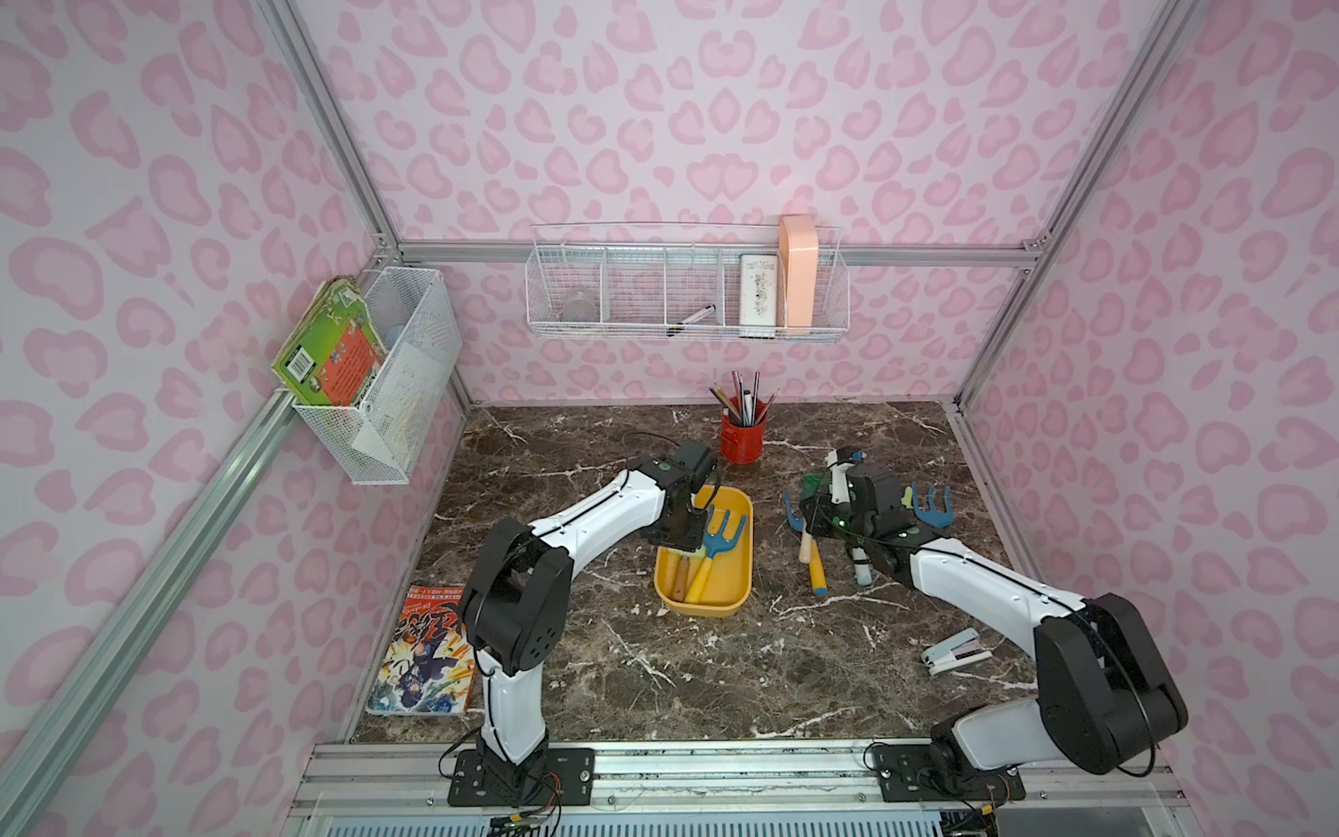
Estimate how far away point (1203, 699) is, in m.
0.708
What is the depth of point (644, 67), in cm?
77.5
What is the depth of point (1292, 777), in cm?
61.2
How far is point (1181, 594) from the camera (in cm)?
74.4
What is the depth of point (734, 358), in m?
1.181
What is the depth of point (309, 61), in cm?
73.4
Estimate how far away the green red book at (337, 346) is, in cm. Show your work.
Endpoints: (296, 322), (378, 371)
Real span ≈ 14.4 cm
Span in the image = √((378 − 296)² + (371 − 322)²) = 96 px
Focal length ≈ 520 px
Distance from the camera = focal length × real span / span in the image = 520 × 14.4 / 96 = 78.0 cm
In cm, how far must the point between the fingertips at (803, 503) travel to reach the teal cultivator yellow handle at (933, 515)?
31.4
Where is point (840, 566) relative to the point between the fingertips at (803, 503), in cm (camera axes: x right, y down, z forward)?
7.7, 12.2, 4.8
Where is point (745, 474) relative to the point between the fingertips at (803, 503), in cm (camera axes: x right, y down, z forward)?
-8.0, -3.9, 18.9
